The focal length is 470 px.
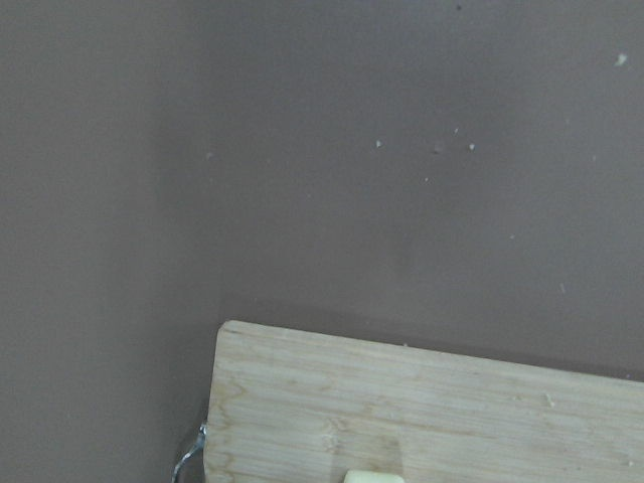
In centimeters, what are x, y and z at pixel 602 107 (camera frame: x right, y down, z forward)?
(14.9, -7.1, 24.9)

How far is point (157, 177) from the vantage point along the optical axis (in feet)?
0.869

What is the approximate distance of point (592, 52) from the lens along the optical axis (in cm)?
24.6

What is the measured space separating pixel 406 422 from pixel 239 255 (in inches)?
5.15

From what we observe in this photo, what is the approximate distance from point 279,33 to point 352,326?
0.168 meters

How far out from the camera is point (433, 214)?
0.260m

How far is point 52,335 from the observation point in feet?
0.921

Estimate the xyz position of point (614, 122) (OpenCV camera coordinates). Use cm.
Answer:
(15.6, -6.3, 24.9)

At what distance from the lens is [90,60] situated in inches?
10.20

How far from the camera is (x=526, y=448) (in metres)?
0.253

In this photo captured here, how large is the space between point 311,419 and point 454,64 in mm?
208

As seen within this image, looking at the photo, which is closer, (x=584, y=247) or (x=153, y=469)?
(x=584, y=247)

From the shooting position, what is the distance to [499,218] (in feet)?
0.848

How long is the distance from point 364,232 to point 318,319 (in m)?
0.057

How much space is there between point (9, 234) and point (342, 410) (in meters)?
0.219

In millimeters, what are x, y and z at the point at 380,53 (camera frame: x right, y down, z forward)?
(31, -100, 251)

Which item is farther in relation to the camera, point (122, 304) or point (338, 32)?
point (122, 304)

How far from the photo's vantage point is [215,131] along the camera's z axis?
0.260 m

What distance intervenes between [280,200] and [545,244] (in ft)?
0.493

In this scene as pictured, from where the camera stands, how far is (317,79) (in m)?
0.254
